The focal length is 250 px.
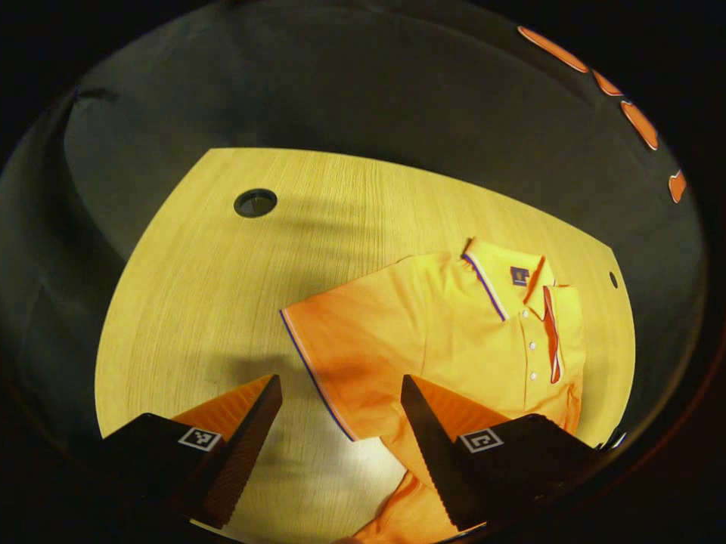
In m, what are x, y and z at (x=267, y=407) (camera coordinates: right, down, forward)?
(-0.053, 0.088, 0.110)

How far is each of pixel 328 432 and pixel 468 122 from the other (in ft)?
1.516

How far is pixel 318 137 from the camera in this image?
32.3cm

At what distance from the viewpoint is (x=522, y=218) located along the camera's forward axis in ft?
1.256

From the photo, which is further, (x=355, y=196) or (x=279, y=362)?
(x=355, y=196)

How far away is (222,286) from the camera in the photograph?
0.216m

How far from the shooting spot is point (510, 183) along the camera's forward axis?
0.364m

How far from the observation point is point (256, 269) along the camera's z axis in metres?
0.234

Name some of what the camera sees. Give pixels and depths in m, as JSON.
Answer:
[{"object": "pale wooden table", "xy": [213, 258], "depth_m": 0.229}, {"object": "orange polo shirt", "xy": [446, 332], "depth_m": 0.231}, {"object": "small dark tag", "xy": [520, 276], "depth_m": 0.297}]

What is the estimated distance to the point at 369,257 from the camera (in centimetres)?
26.8

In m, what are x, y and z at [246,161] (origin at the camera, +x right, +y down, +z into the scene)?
(-0.180, -0.203, 0.315)

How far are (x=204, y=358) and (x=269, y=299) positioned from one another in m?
0.095

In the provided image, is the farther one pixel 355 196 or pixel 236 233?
pixel 355 196

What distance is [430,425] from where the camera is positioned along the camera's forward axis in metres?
0.091

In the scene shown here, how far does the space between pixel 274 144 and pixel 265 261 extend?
0.827 ft

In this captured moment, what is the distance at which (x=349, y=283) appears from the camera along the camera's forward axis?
24.6 cm

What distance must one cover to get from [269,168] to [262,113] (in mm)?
108

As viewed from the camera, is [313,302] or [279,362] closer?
[279,362]
